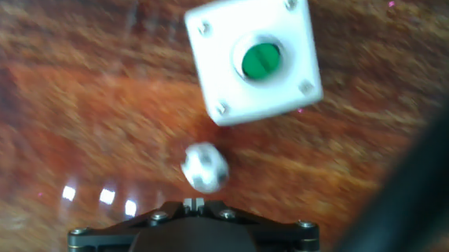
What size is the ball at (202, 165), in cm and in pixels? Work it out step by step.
Actual size ≈ 4.3 cm
Edges: (188, 148), (221, 187)
Size in pixels = √((221 − 188)² + (187 − 148)²) = 51 px
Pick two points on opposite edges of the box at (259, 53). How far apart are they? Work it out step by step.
Actual size ≈ 7.1 cm
Edges: (197, 69), (313, 41)
Size in pixels = √((313 − 197)² + (69 − 41)²) = 119 px
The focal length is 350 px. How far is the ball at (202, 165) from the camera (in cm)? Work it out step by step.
Depth = focal length × actual size ÷ size in pixels = 350 × 4.3 ÷ 51 = 29.5 cm
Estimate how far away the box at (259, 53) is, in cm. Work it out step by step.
Depth = focal length × actual size ÷ size in pixels = 350 × 7.1 ÷ 119 = 20.9 cm
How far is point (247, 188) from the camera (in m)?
0.315
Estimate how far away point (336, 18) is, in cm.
28.1
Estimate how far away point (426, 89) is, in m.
0.299
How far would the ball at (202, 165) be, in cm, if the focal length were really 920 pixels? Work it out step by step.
Depth = focal length × actual size ÷ size in pixels = 920 × 4.3 ÷ 51 = 77.6 cm
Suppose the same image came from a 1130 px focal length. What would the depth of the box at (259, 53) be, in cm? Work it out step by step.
Depth = focal length × actual size ÷ size in pixels = 1130 × 7.1 ÷ 119 = 67.4 cm
